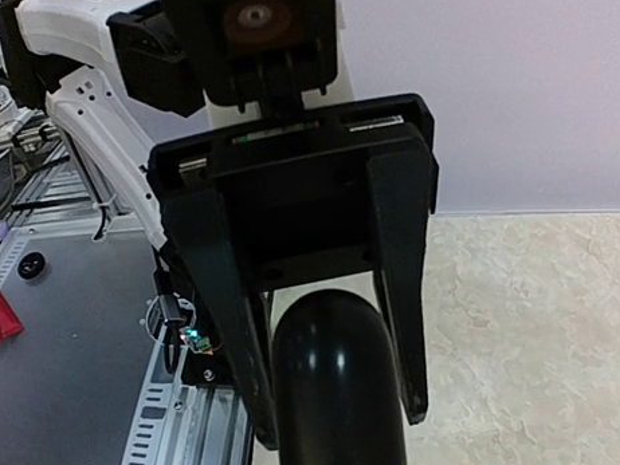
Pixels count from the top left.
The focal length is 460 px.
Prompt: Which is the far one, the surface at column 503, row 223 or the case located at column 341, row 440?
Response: surface at column 503, row 223

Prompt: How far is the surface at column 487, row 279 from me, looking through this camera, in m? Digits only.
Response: 0.513

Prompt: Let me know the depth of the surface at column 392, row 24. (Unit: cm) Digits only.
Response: 47.9

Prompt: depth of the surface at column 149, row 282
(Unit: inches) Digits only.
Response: 23.1

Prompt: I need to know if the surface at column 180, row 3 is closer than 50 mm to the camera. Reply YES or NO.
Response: NO

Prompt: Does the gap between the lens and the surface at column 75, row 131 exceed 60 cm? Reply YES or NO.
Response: NO

